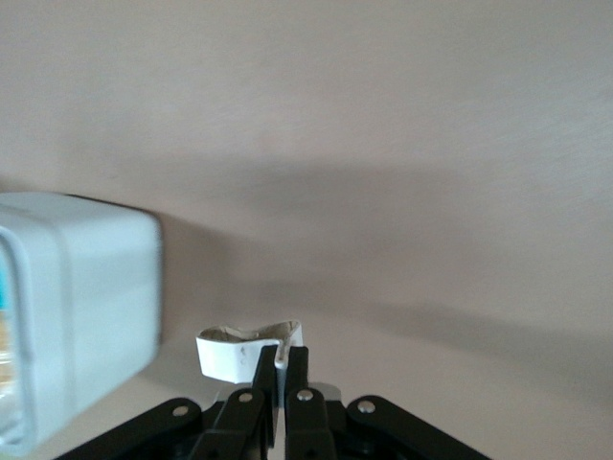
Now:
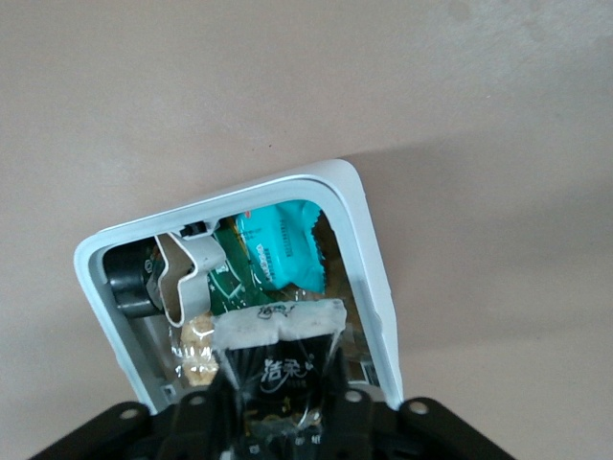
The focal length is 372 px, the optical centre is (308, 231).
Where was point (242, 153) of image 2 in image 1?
[92, 172]
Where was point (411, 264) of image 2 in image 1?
[184, 321]
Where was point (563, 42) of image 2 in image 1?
[334, 200]
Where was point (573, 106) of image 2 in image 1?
[329, 255]
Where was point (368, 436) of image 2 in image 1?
on the gripper
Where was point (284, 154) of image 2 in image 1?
[120, 188]
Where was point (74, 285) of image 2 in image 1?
out of view
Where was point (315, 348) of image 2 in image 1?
moved
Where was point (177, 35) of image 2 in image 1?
[72, 57]
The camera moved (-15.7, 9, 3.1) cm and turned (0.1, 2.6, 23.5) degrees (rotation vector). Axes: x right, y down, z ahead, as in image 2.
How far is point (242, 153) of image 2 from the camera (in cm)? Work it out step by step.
Same point in image 1: (92, 172)
Lens distortion: small
Without the rotation = (92, 172) rotated by (-0.1, -2.6, -23.5) degrees = (63, 268)
Parallax in x = 63 - 242 = -179 px
Pixels from centre = 63 - 308 = -245 px
Depth = (focal length × move right - pixels from centre × move ahead) / parallax = (372 × (-15.7) - (-245) × 3.1) / (-179) = (-5840.4 - (-759.5)) / (-179) = -5080.9 / (-179) = 28.4 cm
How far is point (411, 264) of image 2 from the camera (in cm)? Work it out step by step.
Same point in image 1: (184, 321)
Lens distortion: small
Without the rotation = (184, 321) rotated by (-0.1, -2.6, -23.5) degrees = (213, 369)
Parallax in x = 213 - 411 = -198 px
Pixels from centre = 213 - 308 = -95 px
Depth = (focal length × move right - pixels from centre × move ahead) / parallax = (372 × (-15.7) - (-95) × 3.1) / (-198) = (-5840.4 - (-294.5)) / (-198) = -5545.9 / (-198) = 28.0 cm
